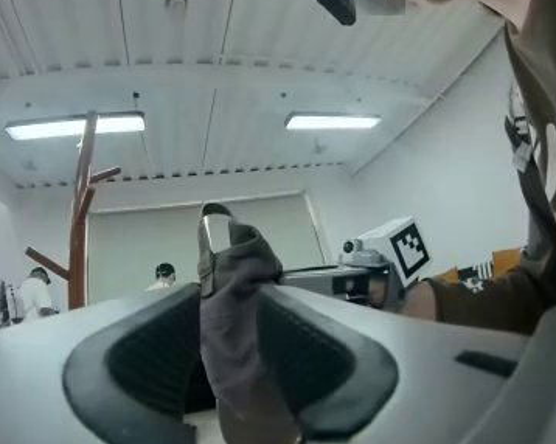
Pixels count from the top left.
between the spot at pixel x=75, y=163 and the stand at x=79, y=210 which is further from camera the spot at pixel x=75, y=163
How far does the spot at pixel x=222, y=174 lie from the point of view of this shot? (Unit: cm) Around 354.4 cm.
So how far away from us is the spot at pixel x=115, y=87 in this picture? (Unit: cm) Somewhere near 137.8 cm.
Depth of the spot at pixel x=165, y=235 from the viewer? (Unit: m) Its depth is about 3.139 m.
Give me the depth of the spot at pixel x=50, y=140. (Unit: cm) About 161.8 cm.
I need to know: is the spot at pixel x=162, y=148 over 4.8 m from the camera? No.
